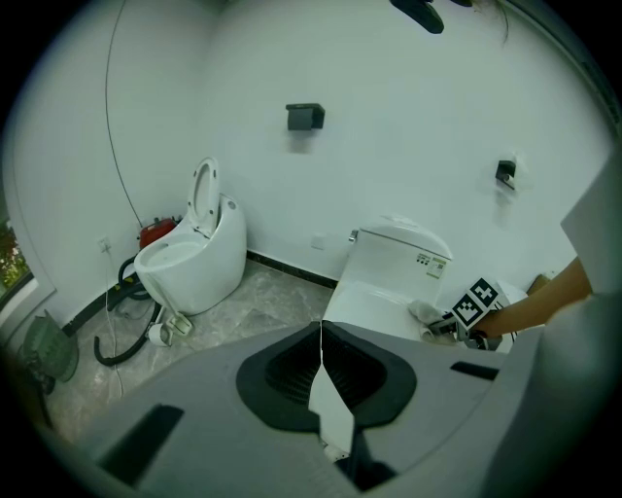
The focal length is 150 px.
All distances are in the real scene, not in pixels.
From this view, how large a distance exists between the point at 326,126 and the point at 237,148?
615 mm

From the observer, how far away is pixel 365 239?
1.706 ft

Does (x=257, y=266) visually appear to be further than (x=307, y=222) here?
Yes

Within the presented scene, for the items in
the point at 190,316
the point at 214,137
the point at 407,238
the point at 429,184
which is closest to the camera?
the point at 407,238

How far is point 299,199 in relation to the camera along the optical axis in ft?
2.804

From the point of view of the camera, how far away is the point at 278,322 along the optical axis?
30.82 inches

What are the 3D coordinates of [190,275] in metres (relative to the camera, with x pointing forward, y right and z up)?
(0.556, -0.588, -0.125)

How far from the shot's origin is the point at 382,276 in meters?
0.532

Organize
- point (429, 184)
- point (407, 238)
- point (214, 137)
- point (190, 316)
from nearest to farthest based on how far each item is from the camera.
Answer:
point (407, 238), point (429, 184), point (190, 316), point (214, 137)

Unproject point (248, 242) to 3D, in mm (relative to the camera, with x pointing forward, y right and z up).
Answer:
(1169, -569, 55)

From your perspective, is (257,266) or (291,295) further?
(257,266)

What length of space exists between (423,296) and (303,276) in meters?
0.813

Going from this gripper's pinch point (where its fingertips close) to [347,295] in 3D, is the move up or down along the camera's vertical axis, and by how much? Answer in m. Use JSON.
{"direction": "down", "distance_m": 0.088}

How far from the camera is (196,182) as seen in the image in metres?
0.670

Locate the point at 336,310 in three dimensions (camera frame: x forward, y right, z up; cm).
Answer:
(38.3, 5.7, -17.0)

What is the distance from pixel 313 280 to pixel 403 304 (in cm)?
74.3

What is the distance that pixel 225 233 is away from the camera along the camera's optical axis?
674 millimetres

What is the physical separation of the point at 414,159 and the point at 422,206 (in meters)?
0.244

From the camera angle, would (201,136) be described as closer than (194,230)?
No

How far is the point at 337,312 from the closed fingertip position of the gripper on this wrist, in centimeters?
30.0

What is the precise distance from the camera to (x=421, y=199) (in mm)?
636

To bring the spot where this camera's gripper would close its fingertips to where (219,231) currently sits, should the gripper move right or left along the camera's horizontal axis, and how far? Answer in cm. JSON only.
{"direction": "left", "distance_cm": 48.1}

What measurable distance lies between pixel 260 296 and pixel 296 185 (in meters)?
0.745

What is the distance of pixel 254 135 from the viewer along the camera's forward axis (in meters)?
0.739

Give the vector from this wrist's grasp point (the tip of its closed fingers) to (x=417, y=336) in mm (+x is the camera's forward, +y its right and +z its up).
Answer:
(223, 282, -195)

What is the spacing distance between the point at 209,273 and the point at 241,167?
72.3cm

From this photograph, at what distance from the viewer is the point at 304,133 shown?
0.665 metres
